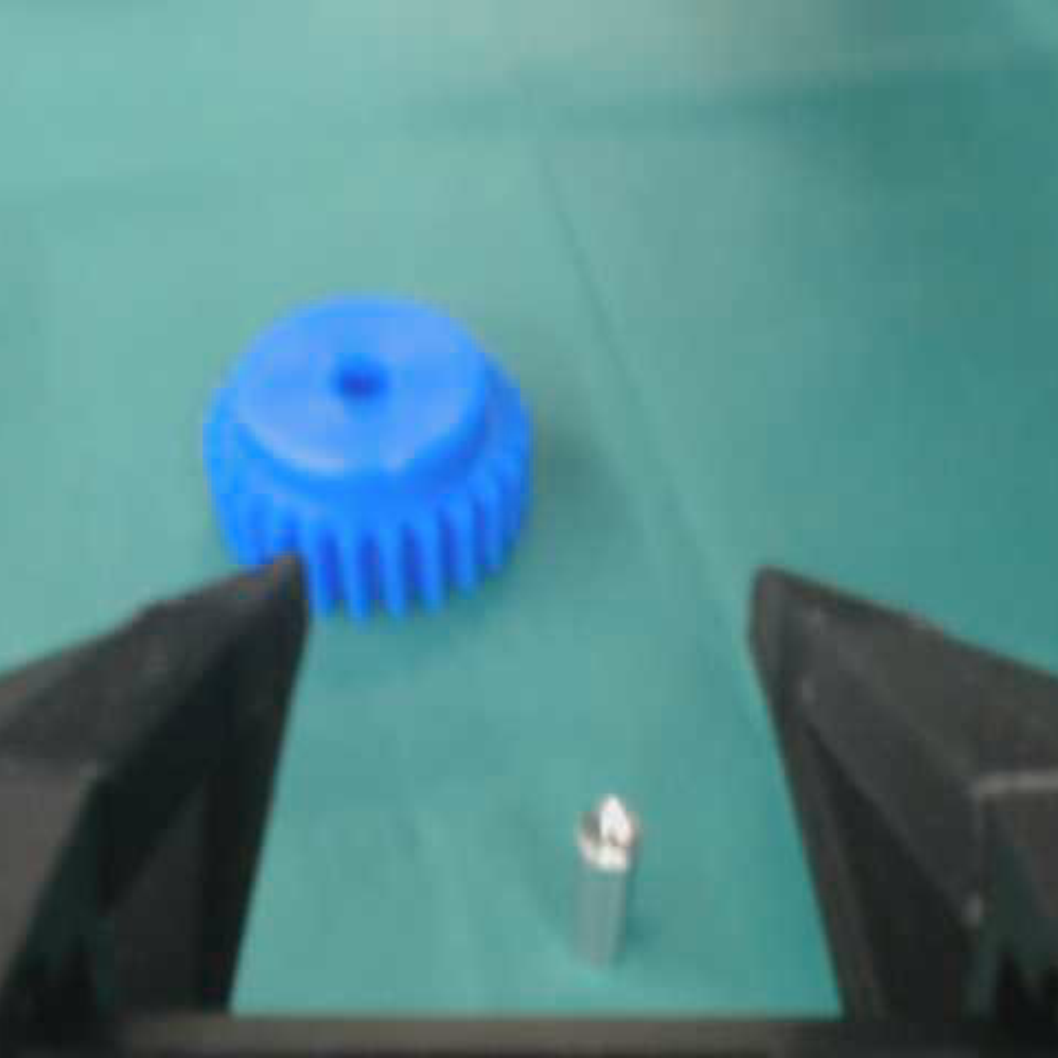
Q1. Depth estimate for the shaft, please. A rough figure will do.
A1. 27 cm

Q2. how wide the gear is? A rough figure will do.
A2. 8 cm

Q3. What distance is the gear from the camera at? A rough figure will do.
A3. 32 cm

